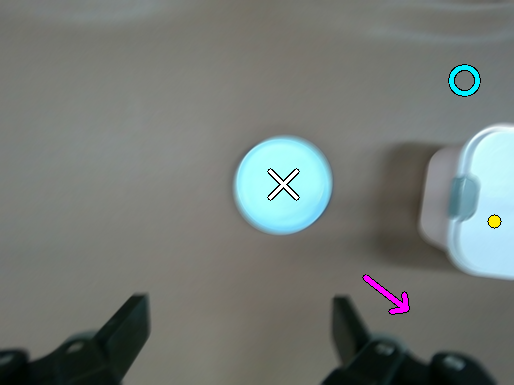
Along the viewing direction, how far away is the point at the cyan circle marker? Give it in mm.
618 mm
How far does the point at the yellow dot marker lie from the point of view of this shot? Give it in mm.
483 mm
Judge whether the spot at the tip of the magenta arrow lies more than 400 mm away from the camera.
yes
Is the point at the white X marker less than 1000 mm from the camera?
yes
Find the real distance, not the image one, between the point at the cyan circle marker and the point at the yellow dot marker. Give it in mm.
307 mm
